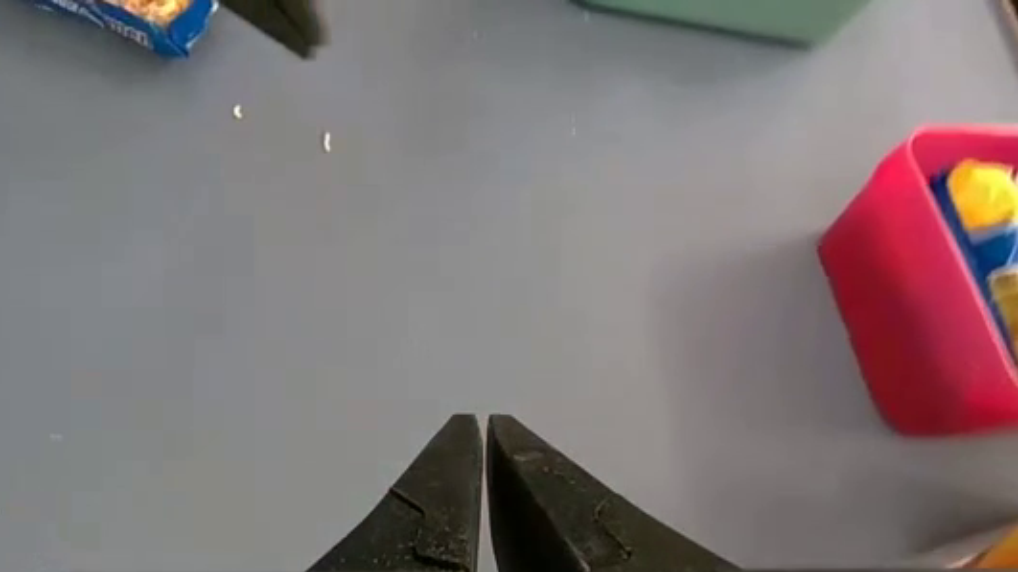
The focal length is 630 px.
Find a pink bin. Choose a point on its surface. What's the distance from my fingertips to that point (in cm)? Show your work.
Where the fingertips would meet: at (496, 450), depth ~ 10.9 cm
Pink bin: at (944, 377), depth ~ 24.3 cm
Forward = object depth - fingertip depth = 24.3 - 10.9 = 13.4 cm
Right of the fingertips ~ 18.8 cm
Down from the fingertips ~ -0.5 cm
Distance = sqrt(forward**2 + right**2 + down**2) = sqrt(13.4**2 + 18.8**2 + (-0.5)**2) = 23.1 cm
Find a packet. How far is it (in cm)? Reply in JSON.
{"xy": [173, 31], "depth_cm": 29.9}
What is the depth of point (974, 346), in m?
0.230
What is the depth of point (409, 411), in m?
0.256
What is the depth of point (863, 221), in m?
0.281
